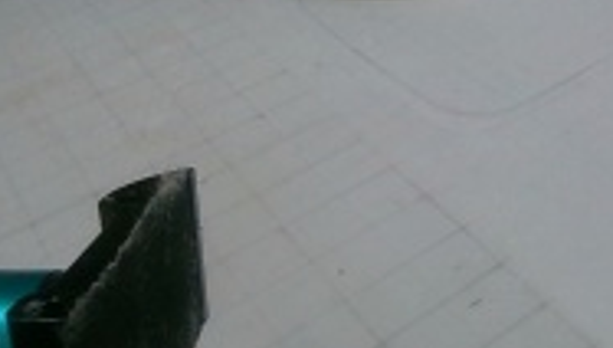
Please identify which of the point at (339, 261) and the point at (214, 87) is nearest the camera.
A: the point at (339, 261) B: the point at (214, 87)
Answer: A
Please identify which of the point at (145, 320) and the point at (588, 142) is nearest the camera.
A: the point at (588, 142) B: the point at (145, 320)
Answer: B
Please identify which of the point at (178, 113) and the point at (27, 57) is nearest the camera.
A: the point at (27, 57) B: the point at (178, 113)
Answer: B
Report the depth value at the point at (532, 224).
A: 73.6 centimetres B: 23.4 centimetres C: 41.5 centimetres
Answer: B
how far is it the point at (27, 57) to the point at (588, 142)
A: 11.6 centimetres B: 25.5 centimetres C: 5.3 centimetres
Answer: B
